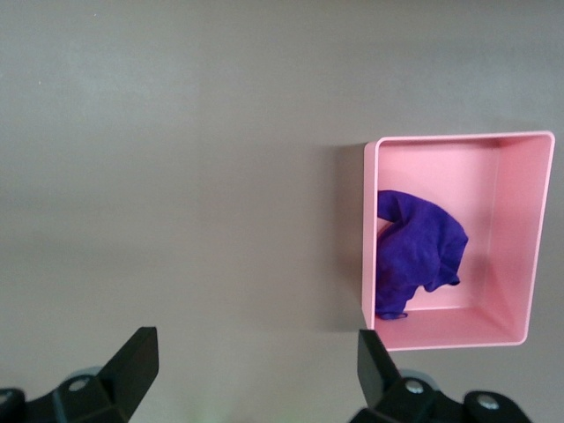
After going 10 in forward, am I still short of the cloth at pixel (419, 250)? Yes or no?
Yes
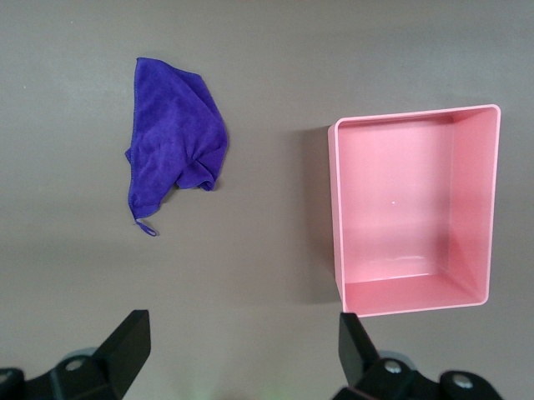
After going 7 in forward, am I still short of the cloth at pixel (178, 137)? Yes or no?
Yes
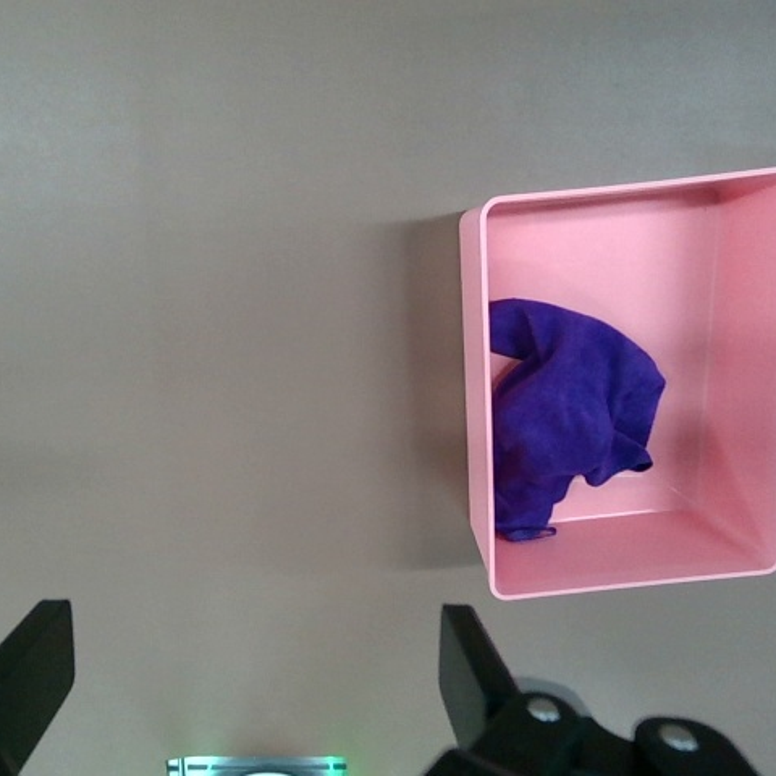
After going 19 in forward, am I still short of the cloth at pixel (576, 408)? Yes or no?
No
